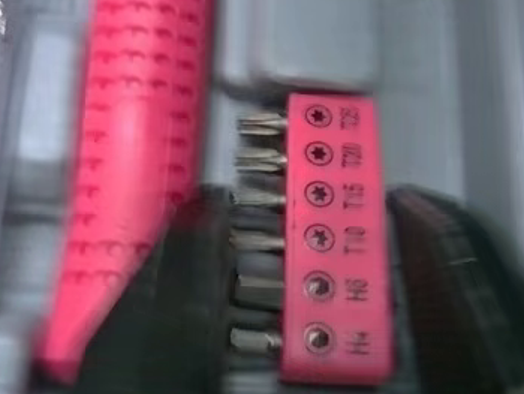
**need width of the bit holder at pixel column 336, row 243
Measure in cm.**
About 1.5 cm, judging by the image.

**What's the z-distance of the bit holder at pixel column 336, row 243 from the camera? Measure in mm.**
Its depth is about 91 mm.

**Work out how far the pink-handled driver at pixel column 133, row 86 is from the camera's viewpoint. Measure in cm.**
Close to 9.5 cm.

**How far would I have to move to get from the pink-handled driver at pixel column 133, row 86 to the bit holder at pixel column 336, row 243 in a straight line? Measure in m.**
roughly 0.041 m

